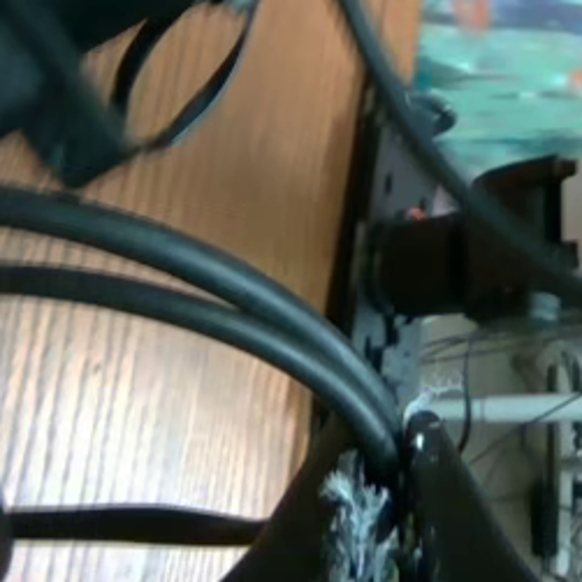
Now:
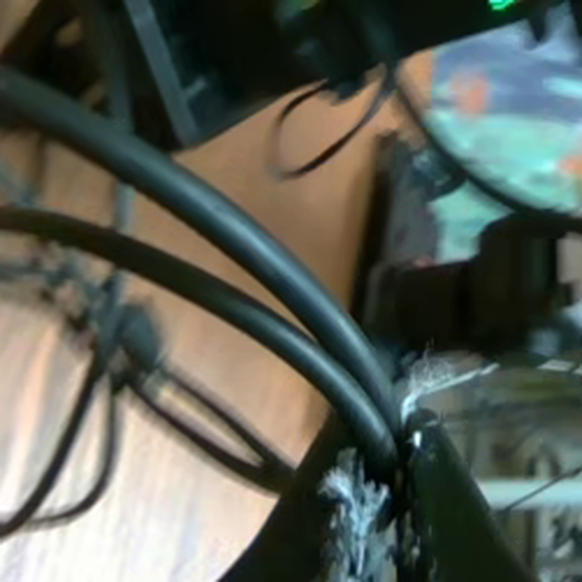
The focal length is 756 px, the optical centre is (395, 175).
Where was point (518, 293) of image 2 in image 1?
[516, 250]
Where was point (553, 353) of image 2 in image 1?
[556, 313]
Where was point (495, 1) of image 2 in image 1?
moved
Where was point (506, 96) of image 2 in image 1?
[512, 8]
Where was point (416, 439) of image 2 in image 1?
on the gripper
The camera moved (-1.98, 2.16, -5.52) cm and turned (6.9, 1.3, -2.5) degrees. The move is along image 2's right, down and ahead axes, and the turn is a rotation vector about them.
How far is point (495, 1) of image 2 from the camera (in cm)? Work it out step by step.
In image 1: it moved, so can't triangulate
Depth by eye ~ 22.1 cm
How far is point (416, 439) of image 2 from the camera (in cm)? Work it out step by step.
In image 1: it moves with the camera, so can't triangulate
Depth by eye ~ 8.1 cm
